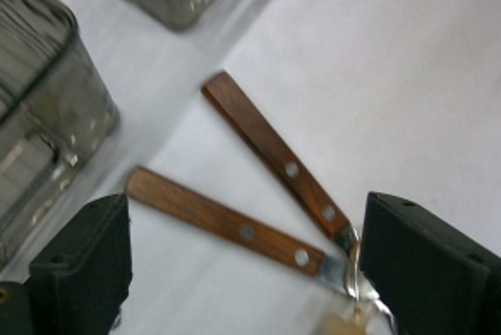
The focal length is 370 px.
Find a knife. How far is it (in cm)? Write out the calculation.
Position in the image: (222, 91)
Endpoints: (273, 172), (293, 154)
Apparent span = sqrt((293 - 273)**2 + (172 - 154)**2) = 27 px
True span ~ 1.3 cm
Distance from the camera = focal length * true span / apparent span = 370 * 1.3 / 27 = 17.8 cm
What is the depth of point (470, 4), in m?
0.206
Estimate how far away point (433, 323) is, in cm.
7.6
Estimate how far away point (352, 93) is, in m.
0.195
